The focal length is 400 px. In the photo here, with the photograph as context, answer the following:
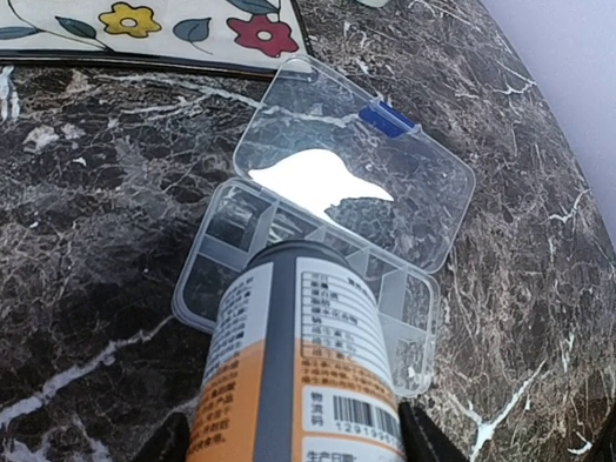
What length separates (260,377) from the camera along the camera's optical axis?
0.080 meters

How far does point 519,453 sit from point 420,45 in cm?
35.4

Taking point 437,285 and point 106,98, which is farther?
point 437,285

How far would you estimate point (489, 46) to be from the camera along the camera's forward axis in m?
0.460

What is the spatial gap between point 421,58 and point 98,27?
0.908 feet

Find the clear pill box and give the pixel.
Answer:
(409,309)

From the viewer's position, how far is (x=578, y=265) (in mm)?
367

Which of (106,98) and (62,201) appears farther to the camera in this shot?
(106,98)

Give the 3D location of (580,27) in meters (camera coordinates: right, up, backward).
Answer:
(0.440, 0.317, -0.486)

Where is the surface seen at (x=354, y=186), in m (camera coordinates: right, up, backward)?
(0.027, 0.026, -0.230)

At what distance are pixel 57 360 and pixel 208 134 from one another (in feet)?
0.414

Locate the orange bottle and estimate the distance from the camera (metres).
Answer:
[303, 392], 0.075 metres

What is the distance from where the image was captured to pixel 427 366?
211 millimetres

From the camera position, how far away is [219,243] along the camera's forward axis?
0.563 ft

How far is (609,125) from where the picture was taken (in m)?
0.487

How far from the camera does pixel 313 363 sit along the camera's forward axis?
8.2 cm

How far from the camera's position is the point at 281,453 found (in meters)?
0.063

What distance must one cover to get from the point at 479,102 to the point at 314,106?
0.216 metres
